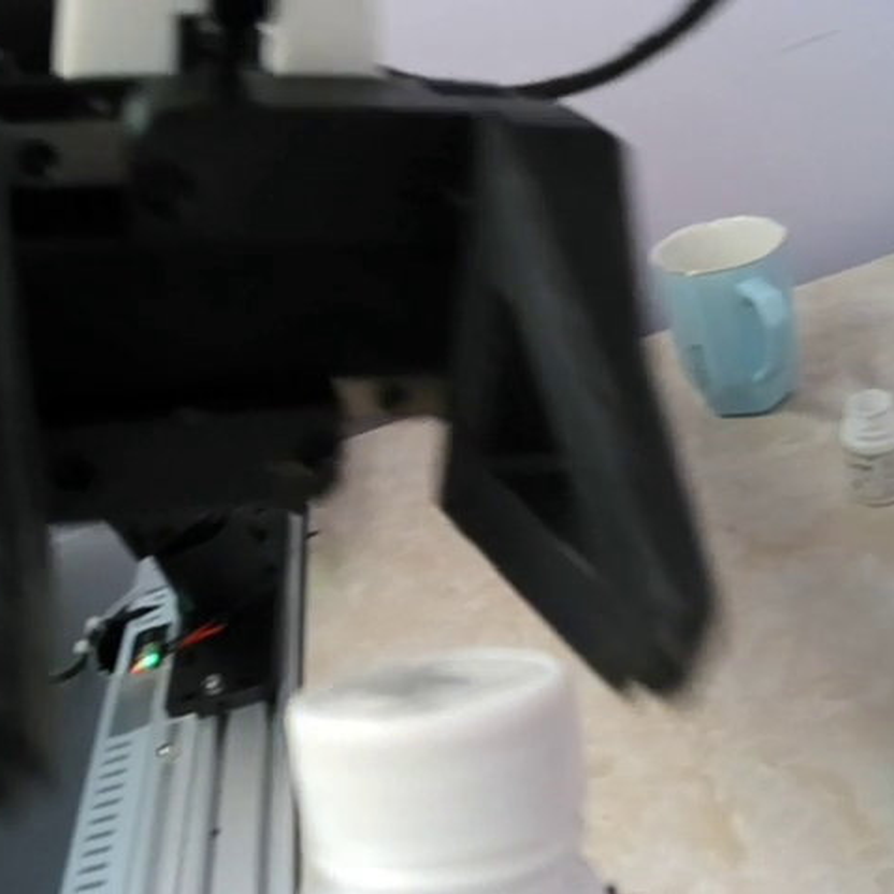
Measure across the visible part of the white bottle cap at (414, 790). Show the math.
Real size ≈ 2.4 cm
Opposite edges: (302, 808), (581, 766)
Size in the image = √((581 − 302)² + (808 − 766)²) = 282 px
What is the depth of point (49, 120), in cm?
12.7
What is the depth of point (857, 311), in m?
0.671
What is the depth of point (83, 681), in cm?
58.9
